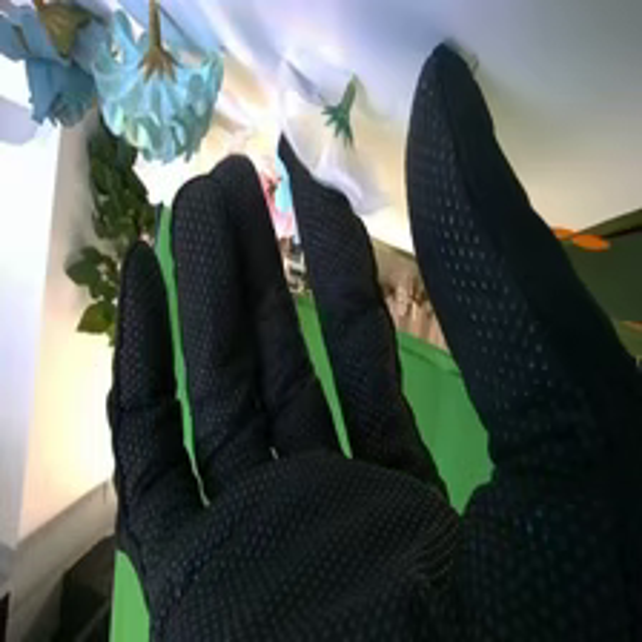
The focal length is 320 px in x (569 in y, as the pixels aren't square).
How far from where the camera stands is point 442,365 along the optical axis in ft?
2.953

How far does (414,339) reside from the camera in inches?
35.63

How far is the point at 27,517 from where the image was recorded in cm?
249.2

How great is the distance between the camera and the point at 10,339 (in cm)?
235.6

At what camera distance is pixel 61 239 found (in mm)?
2469

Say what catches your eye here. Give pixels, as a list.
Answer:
- pale-blue ruffled flower (159, 101)

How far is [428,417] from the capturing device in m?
0.905
